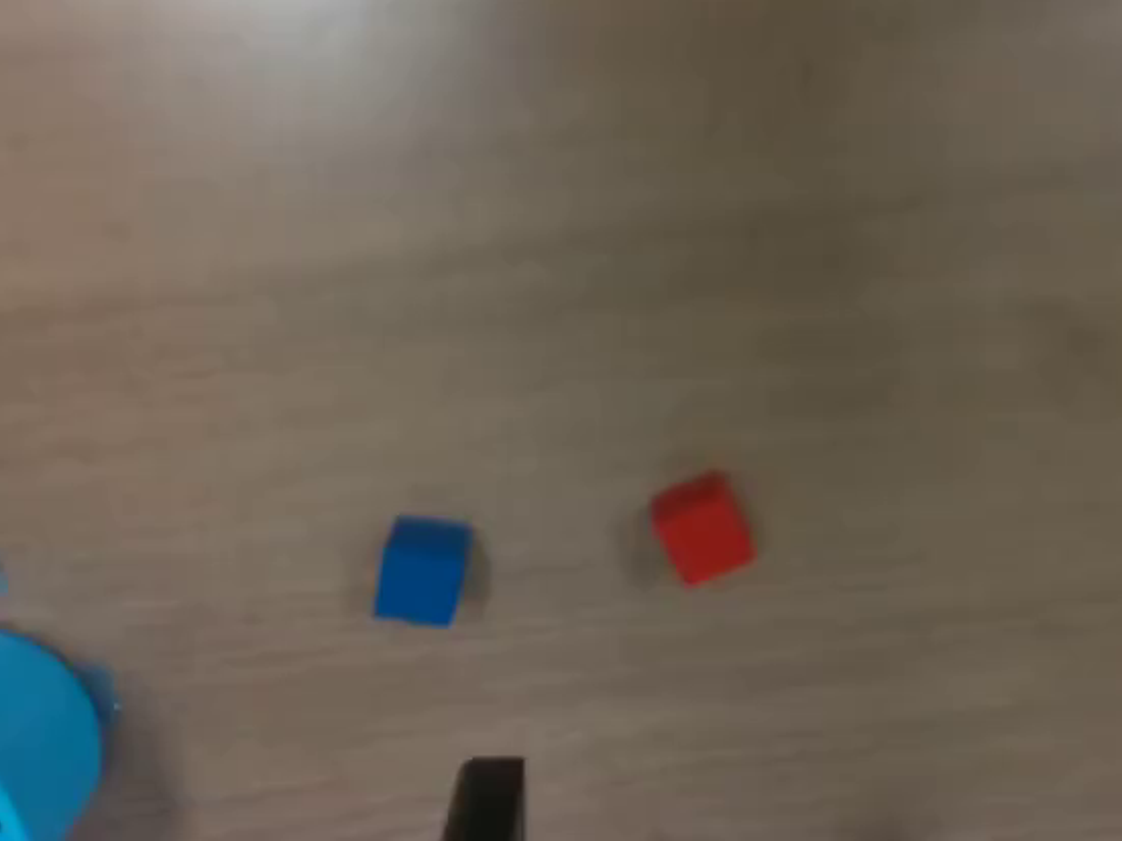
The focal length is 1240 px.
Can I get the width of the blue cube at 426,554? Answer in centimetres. 2.6 cm
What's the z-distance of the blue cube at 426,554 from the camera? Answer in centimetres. 39.5 cm
